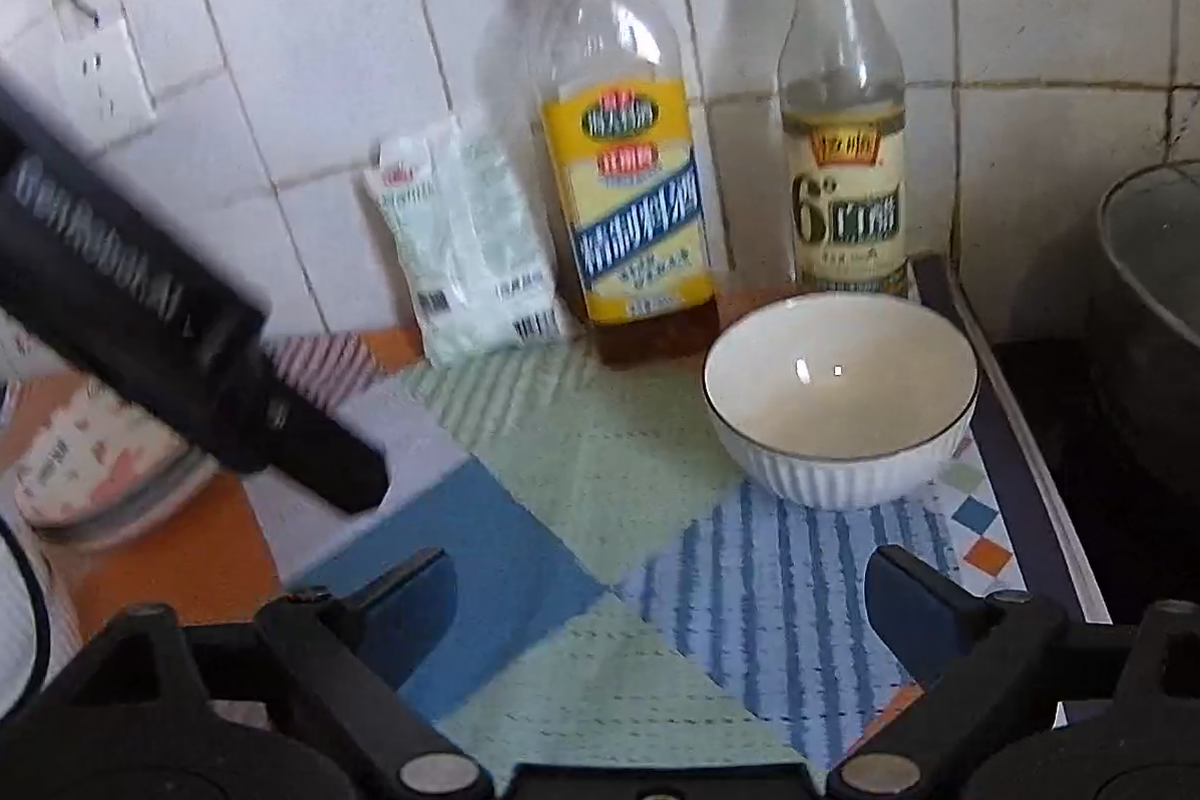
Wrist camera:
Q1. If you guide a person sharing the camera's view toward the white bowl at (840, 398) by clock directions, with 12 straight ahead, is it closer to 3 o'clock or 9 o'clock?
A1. 3 o'clock

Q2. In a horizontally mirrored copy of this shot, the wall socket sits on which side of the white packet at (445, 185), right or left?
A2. right

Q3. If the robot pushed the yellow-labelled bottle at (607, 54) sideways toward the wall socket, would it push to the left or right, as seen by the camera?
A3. left

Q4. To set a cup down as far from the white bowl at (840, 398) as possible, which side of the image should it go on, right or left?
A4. left

